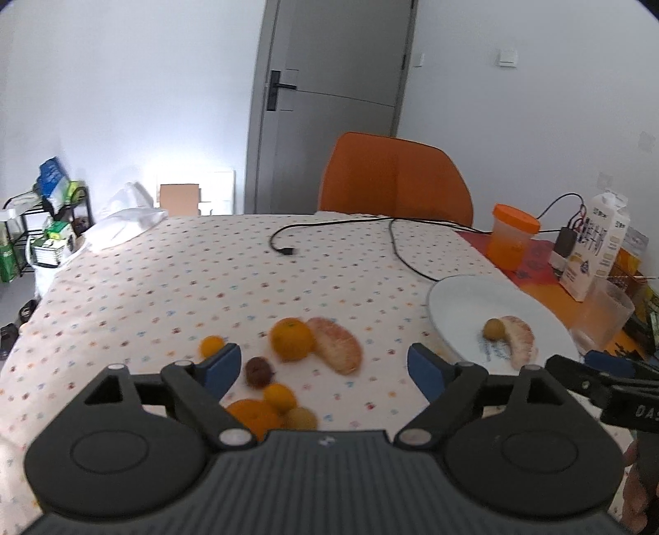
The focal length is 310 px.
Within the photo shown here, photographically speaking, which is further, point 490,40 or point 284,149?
point 284,149

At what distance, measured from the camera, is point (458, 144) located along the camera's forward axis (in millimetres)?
1213

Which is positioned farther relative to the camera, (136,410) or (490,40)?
(490,40)

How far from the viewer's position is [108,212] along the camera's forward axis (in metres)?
1.285

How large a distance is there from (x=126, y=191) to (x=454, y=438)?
1697mm

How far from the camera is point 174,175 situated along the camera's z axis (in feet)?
4.971

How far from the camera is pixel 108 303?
11.30 inches

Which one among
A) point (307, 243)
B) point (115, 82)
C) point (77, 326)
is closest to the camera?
point (77, 326)

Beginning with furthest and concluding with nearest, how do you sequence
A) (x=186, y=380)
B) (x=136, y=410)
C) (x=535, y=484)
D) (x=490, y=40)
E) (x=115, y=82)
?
1. (x=115, y=82)
2. (x=490, y=40)
3. (x=186, y=380)
4. (x=136, y=410)
5. (x=535, y=484)

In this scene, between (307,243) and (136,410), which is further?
(307,243)

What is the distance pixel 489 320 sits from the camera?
32.1 cm

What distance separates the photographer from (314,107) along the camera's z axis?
1.526 m

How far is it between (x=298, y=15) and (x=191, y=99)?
0.743 m

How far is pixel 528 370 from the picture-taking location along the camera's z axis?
0.084m

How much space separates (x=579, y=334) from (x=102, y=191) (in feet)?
6.868

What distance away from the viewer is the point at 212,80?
1.302 meters

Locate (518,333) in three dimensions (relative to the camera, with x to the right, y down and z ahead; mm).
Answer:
(230, 69, 311)

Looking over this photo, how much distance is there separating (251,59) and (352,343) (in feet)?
5.351

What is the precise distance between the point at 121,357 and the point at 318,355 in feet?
0.622

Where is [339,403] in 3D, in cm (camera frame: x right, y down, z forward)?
(1.1, 10.5, 23.7)

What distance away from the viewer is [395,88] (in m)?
1.563

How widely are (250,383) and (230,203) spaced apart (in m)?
1.602

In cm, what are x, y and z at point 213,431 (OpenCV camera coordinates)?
(-2.6, 3.6, 6.0)
